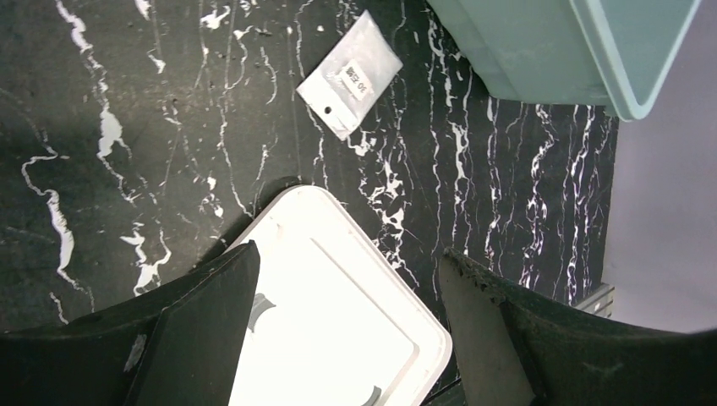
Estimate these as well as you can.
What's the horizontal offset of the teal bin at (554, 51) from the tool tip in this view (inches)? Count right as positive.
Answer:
6.3
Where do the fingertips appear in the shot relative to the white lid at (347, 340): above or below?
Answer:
above
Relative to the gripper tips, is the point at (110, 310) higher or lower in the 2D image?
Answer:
lower
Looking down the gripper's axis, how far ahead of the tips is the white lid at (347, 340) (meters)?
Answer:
0.044
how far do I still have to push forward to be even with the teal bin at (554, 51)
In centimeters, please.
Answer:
19.0
